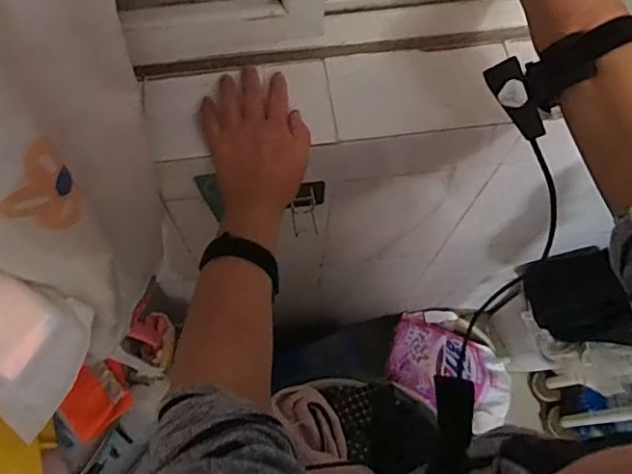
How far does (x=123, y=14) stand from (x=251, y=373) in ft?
1.13

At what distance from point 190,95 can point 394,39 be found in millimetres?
232

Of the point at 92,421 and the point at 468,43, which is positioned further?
the point at 92,421

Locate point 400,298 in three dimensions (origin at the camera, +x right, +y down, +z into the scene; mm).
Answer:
(188, 137, 1230)

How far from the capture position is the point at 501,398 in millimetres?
1229

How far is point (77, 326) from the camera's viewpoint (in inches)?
19.64

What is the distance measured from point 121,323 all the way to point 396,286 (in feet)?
2.37

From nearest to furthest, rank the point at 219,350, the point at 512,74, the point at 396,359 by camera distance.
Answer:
the point at 219,350, the point at 512,74, the point at 396,359

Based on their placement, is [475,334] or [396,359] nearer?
[396,359]

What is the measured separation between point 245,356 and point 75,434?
1.705ft

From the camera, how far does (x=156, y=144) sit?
57.6 centimetres

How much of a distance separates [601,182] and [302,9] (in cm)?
31.0

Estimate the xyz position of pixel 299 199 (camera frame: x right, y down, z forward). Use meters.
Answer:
(-0.021, -0.044, 0.651)

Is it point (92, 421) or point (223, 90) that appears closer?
point (223, 90)

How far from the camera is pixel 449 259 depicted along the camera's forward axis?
102.6 centimetres

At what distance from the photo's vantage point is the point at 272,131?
538 mm

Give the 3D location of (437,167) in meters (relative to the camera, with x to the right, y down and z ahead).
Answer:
(0.146, -0.084, 0.665)

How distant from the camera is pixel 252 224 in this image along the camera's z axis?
500mm

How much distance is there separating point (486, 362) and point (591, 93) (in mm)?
985

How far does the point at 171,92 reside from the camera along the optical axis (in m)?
0.58

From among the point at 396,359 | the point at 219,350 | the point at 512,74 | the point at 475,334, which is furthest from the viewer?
the point at 475,334

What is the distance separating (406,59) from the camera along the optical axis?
610 mm

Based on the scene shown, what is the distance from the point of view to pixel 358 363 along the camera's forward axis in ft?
4.31
